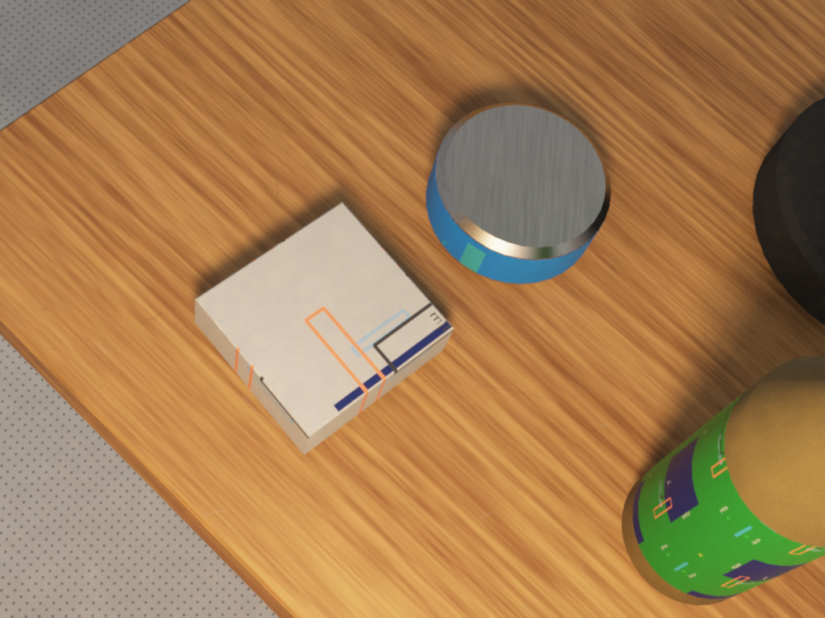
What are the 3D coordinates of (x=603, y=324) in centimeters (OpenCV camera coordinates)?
(9.2, 0.8, 56.4)

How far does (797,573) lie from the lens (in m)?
0.529

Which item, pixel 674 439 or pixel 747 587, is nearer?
pixel 747 587

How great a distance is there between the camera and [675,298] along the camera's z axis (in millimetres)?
577

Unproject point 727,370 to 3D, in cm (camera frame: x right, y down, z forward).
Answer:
(15.1, 3.0, 56.5)

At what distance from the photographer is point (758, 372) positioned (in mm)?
568

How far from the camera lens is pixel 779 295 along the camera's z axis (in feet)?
1.928

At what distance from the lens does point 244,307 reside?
1.662 ft

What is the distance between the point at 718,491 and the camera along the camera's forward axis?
1.406 ft

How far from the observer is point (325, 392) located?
19.56 inches

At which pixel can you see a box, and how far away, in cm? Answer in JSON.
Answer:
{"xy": [321, 326], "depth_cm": 50.9}

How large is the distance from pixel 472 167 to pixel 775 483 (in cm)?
21.7

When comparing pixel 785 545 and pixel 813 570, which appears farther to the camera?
pixel 813 570

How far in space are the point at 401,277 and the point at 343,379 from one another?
0.185ft

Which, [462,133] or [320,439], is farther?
[462,133]

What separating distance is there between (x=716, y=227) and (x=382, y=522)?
0.766 feet

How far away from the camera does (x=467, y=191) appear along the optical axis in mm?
541

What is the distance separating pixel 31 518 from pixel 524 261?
753mm
